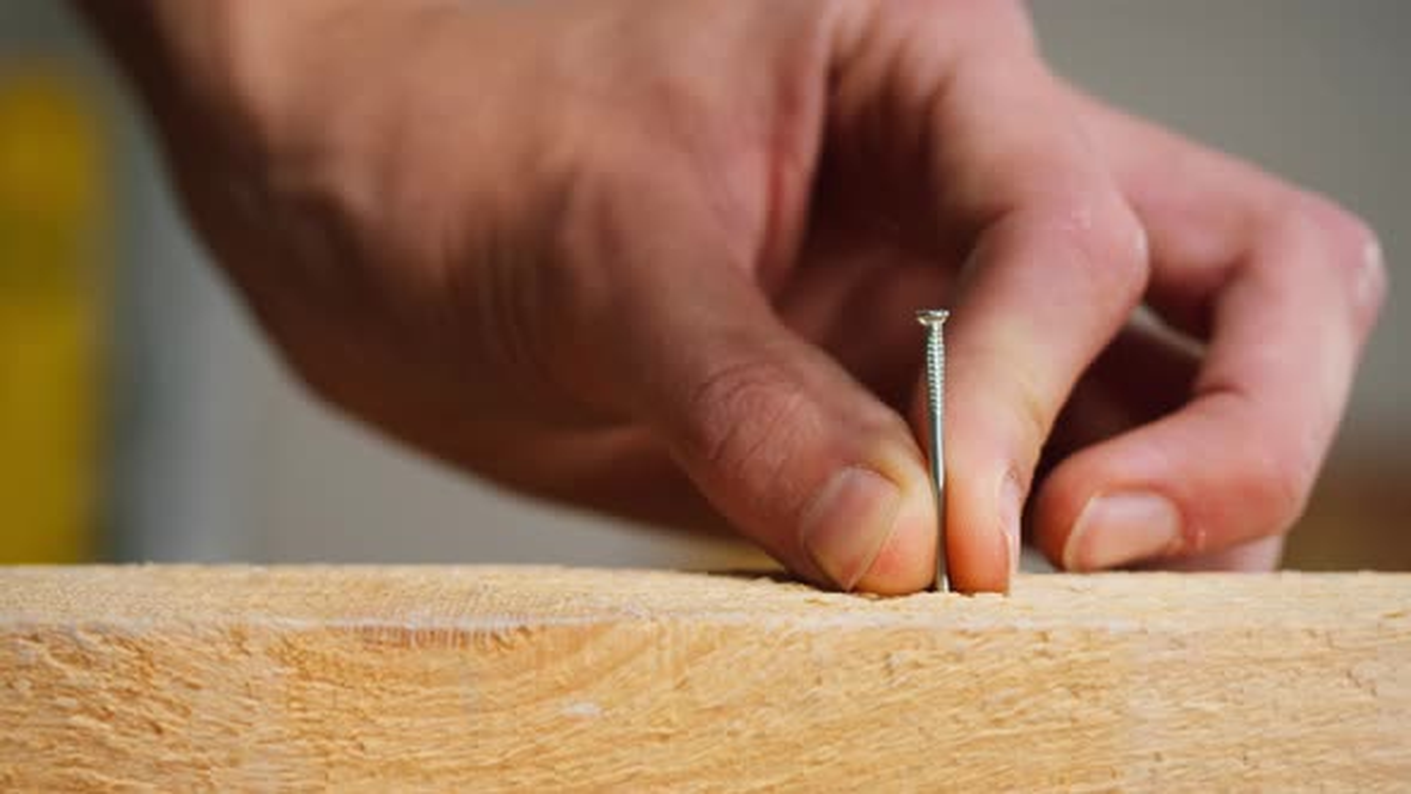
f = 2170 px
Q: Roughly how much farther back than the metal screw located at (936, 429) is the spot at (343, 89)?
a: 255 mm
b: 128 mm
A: b: 128 mm
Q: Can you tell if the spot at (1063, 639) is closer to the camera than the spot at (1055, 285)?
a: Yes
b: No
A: a: Yes
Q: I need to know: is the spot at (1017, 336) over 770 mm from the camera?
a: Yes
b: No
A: b: No
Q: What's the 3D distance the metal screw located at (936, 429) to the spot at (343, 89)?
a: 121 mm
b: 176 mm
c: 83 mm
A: b: 176 mm
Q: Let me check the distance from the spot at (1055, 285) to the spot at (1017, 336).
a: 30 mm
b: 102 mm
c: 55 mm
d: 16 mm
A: d: 16 mm
